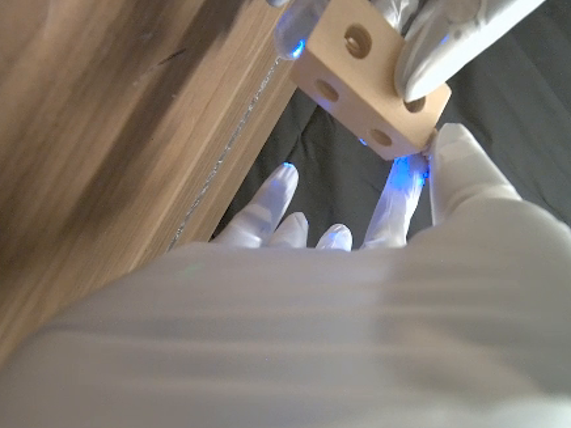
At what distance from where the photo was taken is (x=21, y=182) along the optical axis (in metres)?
0.12

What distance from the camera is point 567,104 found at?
2.158 ft

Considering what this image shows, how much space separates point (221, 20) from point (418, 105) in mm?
125

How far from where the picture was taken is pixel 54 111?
11.3 cm

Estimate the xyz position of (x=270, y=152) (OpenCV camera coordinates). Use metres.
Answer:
(-0.024, -0.112, 0.602)

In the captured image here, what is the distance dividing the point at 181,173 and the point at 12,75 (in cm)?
16.1

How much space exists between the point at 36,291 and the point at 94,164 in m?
0.06

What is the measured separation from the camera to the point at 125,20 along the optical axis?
0.12 m

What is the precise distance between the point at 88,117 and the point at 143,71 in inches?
1.21

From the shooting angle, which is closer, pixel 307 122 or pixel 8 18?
pixel 8 18

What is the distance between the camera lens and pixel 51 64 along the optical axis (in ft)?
0.34

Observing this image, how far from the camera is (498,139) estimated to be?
2.118ft

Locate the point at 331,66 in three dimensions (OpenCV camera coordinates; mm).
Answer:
(19, -52, 113)

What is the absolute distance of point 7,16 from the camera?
86 mm

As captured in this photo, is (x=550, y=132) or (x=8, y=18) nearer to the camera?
(x=8, y=18)

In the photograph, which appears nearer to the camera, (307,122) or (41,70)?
(41,70)

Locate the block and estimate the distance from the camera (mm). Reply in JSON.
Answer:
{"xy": [364, 68], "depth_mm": 115}

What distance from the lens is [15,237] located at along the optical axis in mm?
127
